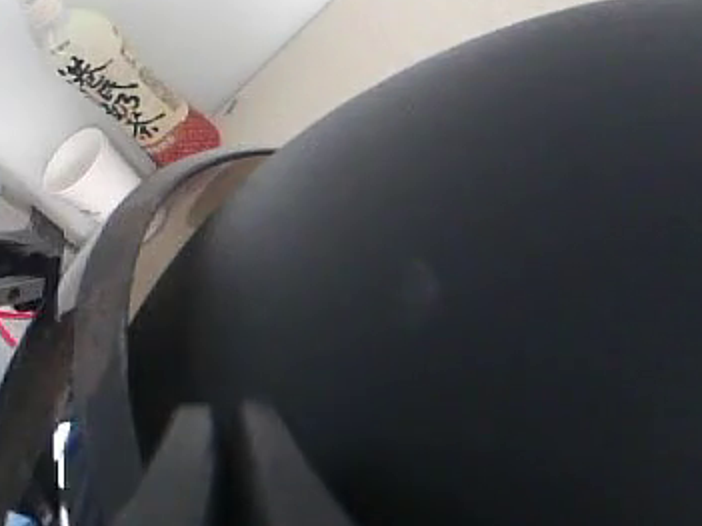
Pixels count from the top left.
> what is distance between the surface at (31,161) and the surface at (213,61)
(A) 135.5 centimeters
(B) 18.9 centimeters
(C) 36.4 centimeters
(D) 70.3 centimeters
B
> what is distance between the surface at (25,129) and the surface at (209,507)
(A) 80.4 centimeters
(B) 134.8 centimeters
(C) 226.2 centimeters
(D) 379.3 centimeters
A
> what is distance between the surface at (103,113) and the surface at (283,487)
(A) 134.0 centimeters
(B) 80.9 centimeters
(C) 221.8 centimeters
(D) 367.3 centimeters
B
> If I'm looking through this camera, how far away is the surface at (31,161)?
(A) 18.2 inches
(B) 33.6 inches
B
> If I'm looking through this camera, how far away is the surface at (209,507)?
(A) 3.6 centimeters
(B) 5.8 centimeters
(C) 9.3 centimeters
C
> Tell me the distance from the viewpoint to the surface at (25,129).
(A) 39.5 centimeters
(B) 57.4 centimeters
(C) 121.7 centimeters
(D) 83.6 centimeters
D
